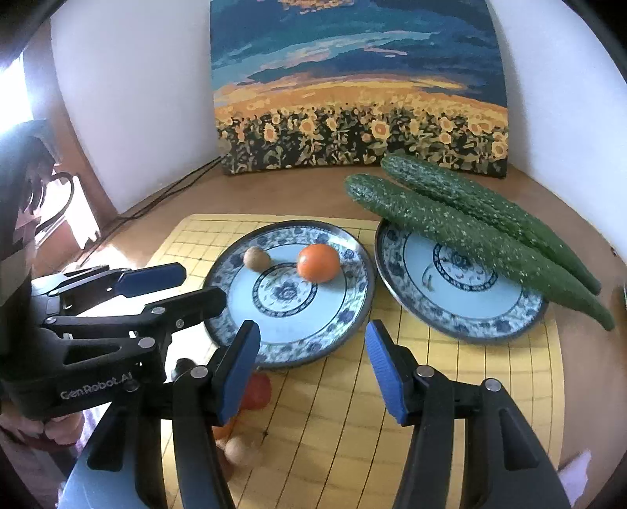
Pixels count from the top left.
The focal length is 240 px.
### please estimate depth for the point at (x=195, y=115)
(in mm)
I'd estimate 381mm.

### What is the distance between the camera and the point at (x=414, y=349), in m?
0.153m from the camera.

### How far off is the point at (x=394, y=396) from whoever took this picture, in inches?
2.9in, roughly.

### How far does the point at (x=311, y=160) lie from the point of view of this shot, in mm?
Looks like 355mm.

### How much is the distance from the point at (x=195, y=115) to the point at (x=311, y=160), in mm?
Looks like 277mm.

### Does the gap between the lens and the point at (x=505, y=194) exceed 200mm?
Yes.

